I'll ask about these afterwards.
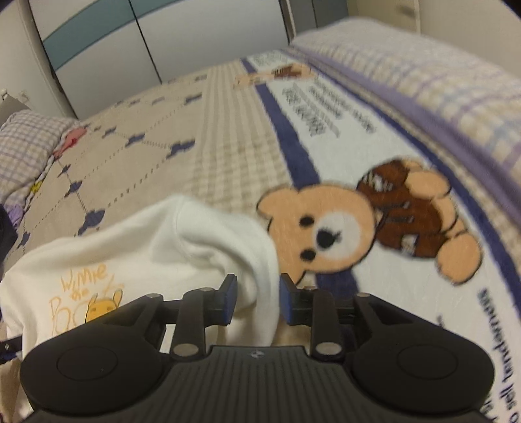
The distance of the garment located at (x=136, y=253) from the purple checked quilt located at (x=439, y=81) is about 0.496 meters.
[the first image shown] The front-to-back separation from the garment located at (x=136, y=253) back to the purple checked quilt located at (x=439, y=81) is 0.072 meters.
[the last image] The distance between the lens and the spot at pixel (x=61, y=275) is 0.192 meters.
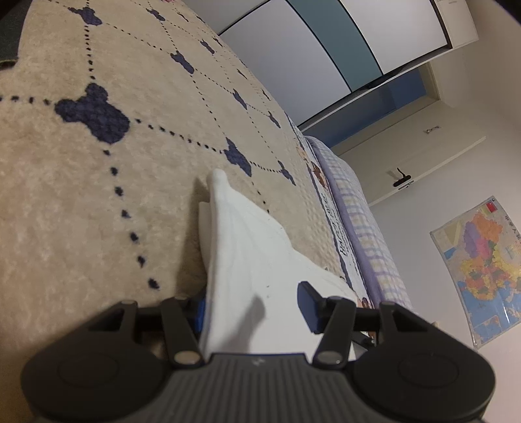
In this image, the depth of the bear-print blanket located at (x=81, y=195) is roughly 0.103 meters.
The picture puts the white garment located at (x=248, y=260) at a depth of 0.170 meters.
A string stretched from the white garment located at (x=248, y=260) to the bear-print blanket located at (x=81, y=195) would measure 0.116 meters.
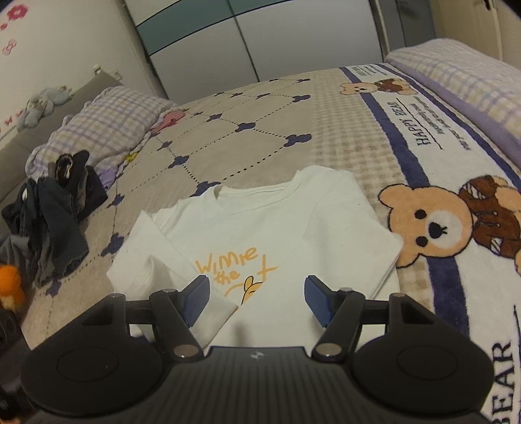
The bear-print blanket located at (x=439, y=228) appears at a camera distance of 0.209 meters.
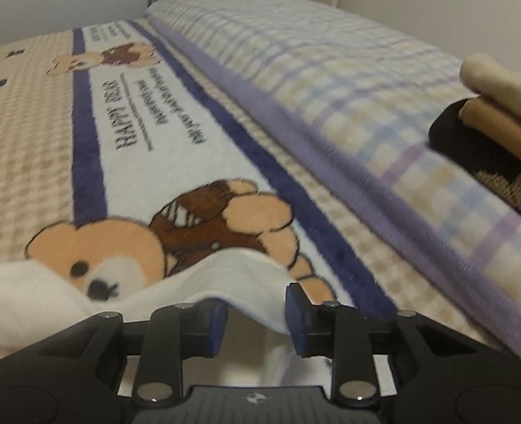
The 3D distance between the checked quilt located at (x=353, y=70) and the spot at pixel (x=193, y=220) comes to 0.279 meters.
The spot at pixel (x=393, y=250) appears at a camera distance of 0.278 meters.
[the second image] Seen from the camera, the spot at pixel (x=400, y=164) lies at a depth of 1.925 meters.
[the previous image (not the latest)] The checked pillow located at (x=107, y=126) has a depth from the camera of 0.780 meters.
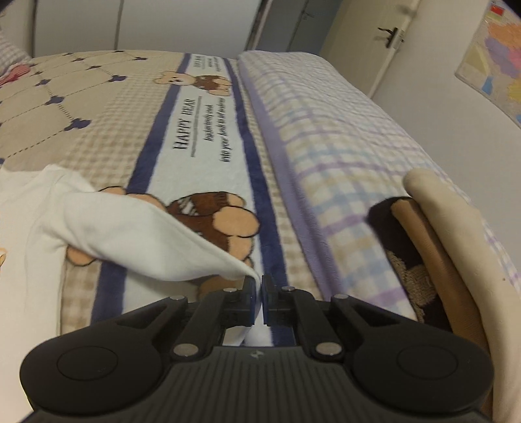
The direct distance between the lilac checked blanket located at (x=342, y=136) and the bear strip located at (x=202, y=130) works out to 0.271 meters.
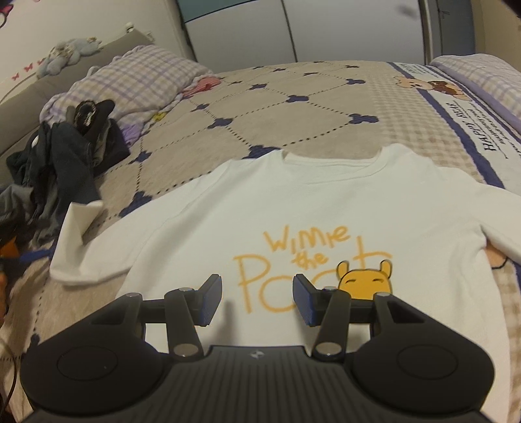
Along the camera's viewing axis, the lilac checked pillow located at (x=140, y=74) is 0.714 meters out.
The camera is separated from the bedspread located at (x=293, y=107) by 0.501 meters.
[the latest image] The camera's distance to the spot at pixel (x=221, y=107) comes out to 0.617 meters.
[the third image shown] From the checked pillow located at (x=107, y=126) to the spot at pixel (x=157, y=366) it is 1.015 meters.
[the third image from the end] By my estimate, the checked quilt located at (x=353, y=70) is 0.398 meters from the camera.
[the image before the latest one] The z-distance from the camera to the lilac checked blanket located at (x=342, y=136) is 0.408 meters.
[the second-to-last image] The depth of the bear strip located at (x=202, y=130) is 0.452 meters.
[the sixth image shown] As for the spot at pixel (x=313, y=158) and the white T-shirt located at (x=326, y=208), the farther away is the spot at pixel (x=313, y=158).
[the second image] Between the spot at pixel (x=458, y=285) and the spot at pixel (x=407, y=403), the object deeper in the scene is the spot at pixel (x=458, y=285).
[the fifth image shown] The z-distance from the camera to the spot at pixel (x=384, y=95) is 1.367 meters.
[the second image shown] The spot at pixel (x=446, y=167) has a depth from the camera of 1.677 meters.
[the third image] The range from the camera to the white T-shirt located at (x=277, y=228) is 0.291 meters.
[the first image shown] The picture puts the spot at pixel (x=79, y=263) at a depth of 0.195 meters.
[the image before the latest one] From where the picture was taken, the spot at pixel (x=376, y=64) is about 1.302 meters away.
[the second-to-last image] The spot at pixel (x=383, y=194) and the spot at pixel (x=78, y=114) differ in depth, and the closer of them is the spot at pixel (x=383, y=194).
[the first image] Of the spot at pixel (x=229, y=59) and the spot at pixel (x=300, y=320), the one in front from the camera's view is the spot at pixel (x=300, y=320).
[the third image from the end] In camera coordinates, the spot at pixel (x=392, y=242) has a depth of 0.279 meters.
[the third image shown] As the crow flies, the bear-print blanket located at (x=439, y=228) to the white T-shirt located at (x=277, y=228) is 0.194 meters.
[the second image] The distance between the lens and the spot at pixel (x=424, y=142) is 1.836 meters.
